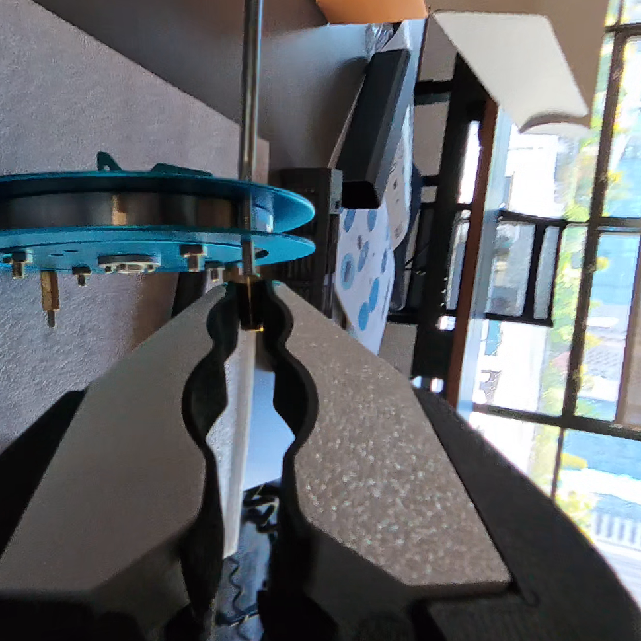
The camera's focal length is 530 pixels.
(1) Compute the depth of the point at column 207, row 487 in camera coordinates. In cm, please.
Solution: About 7.5 cm.
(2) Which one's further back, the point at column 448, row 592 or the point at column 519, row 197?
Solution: The point at column 519, row 197.
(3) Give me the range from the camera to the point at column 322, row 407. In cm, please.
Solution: About 9.1 cm.
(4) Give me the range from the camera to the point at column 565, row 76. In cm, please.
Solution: About 53.9 cm.
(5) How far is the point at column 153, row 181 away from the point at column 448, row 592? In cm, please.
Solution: About 9.1 cm.
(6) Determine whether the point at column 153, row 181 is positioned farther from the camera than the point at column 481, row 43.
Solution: No.
